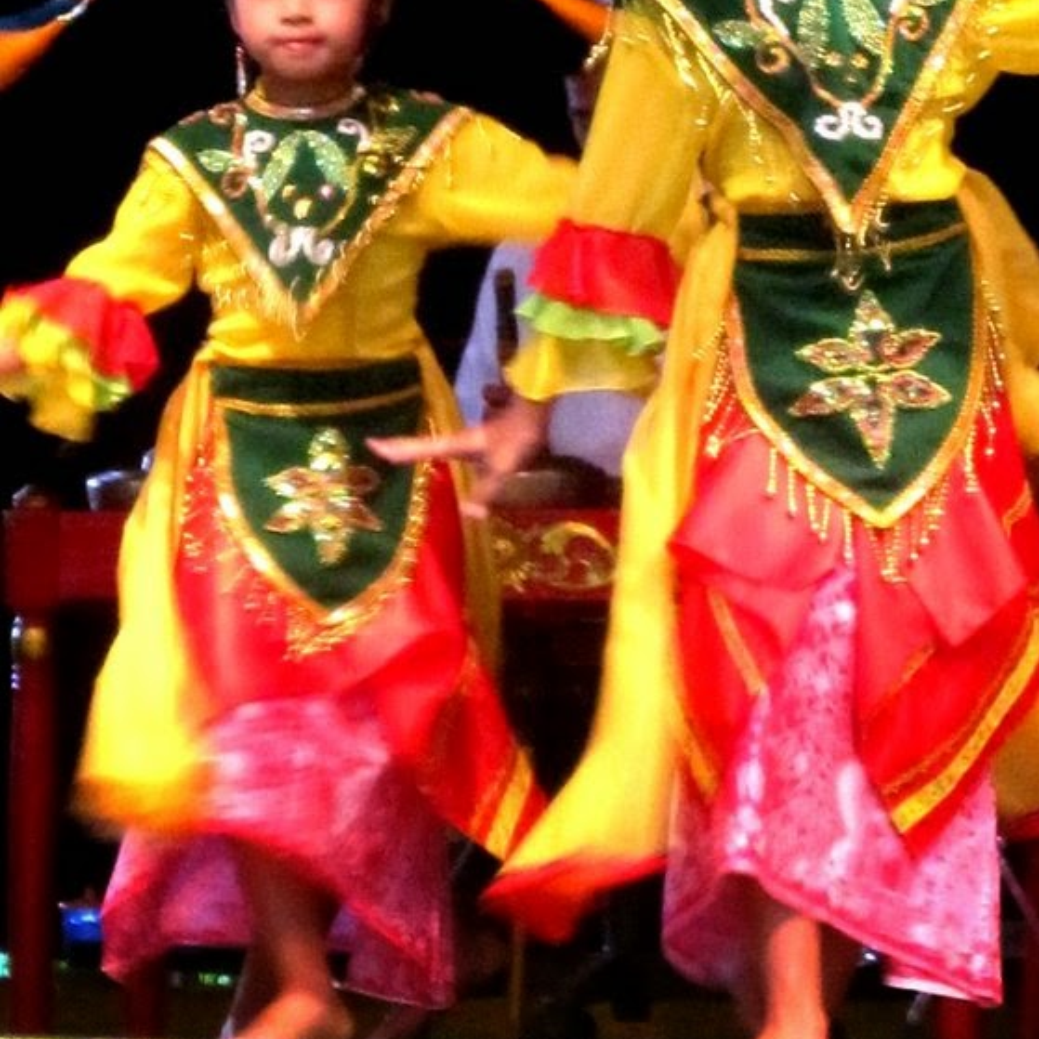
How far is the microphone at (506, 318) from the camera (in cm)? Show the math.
Opposite edges: (505, 267), (506, 366)
Physical size across the line of sight ~ 13.2 cm
Size in the image = sqrt((506 - 505)**2 + (366 - 267)**2) = 99 px
Focal length ~ 6800 px
Depth = focal length * physical size / size in the image = 6800 * 13.2 / 99 = 906.7 cm
